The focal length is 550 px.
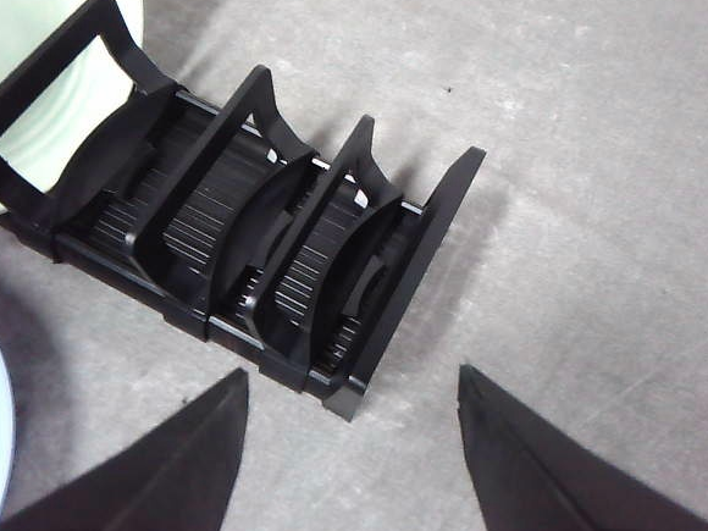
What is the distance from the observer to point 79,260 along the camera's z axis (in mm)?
274

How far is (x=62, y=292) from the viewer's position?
28.1cm

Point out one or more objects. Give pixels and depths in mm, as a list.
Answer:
- green plate (25, 34): 316 mm

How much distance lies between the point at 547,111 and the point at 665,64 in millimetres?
98

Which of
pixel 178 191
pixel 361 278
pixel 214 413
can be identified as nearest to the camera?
pixel 214 413

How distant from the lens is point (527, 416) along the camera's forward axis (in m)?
0.097

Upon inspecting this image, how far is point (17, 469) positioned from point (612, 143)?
14.34 inches

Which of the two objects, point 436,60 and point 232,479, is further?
point 436,60

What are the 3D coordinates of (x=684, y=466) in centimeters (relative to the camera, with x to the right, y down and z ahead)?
(15.9, 9.7, 26.9)

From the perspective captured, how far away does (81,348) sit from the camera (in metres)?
0.271

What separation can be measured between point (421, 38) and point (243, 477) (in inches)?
11.32

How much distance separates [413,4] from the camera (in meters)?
0.376

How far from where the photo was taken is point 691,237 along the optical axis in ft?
1.046

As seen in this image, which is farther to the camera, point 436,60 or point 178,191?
point 436,60

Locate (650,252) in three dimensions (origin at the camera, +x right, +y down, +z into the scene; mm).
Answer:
(167, -8, 313)

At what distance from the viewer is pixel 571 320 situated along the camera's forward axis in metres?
0.294

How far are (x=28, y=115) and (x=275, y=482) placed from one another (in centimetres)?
24.1

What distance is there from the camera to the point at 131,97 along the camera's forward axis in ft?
0.978
